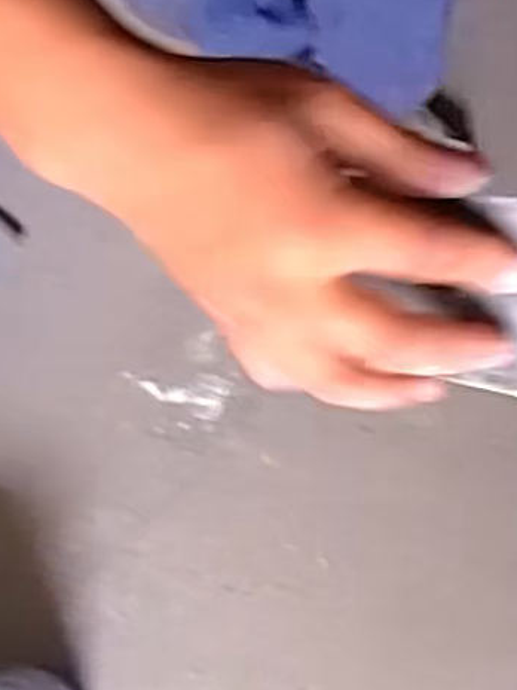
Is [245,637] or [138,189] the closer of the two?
[138,189]

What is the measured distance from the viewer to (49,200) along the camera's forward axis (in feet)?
3.629

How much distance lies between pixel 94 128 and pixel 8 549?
2.993 feet

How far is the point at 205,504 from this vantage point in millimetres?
1031

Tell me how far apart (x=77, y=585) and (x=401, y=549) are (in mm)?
337

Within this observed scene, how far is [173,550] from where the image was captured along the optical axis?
1.024 metres

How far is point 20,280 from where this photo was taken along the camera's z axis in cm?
110.0

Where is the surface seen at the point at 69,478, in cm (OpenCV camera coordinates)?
(-19.7, 14.0, 105.0)

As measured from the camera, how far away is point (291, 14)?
912 millimetres

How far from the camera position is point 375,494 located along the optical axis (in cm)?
102.6

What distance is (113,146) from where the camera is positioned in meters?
0.311

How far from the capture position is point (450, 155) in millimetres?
317

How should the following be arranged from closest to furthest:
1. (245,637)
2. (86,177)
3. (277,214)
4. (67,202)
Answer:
(277,214), (86,177), (245,637), (67,202)

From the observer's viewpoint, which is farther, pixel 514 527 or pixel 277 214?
pixel 514 527

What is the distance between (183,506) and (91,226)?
0.324 metres

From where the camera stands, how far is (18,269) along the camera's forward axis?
1104 millimetres

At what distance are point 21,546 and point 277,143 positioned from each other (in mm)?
950

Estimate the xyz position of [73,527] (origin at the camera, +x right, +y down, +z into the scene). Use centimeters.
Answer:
(-19.1, 19.0, 104.1)

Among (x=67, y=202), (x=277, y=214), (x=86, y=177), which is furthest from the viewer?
(x=67, y=202)

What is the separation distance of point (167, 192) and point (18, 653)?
924 millimetres

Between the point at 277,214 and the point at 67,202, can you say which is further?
the point at 67,202

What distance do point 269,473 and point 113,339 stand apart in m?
0.223

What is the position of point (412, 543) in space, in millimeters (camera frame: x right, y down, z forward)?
(164, 211, 1017)
